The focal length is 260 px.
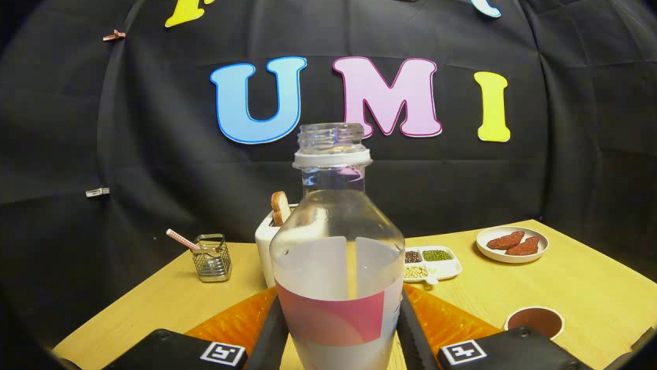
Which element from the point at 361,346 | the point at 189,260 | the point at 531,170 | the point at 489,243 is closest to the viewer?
the point at 361,346

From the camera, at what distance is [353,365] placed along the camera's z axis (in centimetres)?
10.4

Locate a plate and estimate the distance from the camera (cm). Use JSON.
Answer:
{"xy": [511, 243], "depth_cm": 49.6}

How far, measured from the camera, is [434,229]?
0.803 meters

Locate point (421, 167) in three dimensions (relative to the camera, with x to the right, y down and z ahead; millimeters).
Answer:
(291, -64, 760)

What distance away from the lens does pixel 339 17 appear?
67.0cm

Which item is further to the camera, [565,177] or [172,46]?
[565,177]

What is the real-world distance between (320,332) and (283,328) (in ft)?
0.079

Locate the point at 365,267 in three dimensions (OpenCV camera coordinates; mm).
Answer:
(14, 37, 95)

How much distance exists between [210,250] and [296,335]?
43.6 centimetres

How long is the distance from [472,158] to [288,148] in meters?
0.608

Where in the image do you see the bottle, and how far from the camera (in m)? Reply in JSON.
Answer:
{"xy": [338, 281], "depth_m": 0.094}

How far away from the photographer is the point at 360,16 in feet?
2.203

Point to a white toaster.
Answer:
[267, 245]

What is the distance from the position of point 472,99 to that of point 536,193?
0.555 meters

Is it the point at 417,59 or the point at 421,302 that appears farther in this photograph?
the point at 417,59

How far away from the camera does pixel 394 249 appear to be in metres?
0.101

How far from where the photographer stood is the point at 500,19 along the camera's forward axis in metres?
0.679

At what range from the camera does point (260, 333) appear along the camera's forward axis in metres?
0.091

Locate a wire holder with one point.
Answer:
(212, 258)

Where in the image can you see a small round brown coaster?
(535,321)

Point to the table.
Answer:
(567, 288)

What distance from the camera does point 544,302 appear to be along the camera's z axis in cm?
27.7
